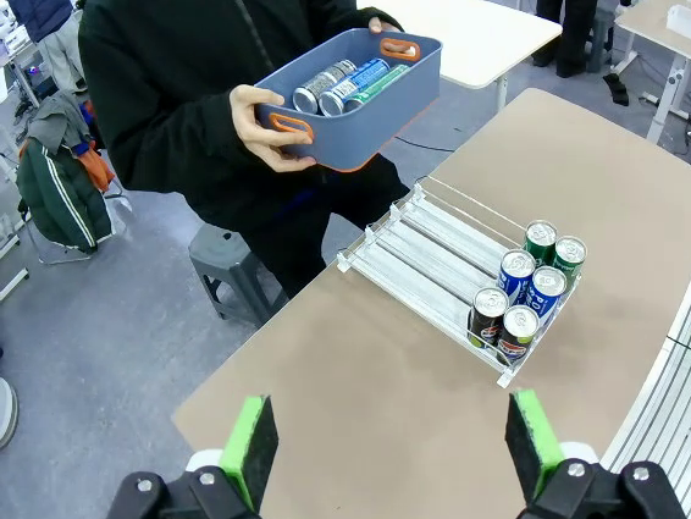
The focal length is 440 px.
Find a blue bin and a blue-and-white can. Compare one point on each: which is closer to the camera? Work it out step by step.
Blue bin: at (346, 139), depth ≈ 56.4 cm
Blue-and-white can: at (517, 270), depth ≈ 62.7 cm
Depths: 56.4 < 62.7
Closer: blue bin
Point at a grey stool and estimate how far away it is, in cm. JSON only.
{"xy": [595, 53], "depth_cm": 261.6}
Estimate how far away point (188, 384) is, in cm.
162.1
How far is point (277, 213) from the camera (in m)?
0.92
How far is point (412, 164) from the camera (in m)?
2.26
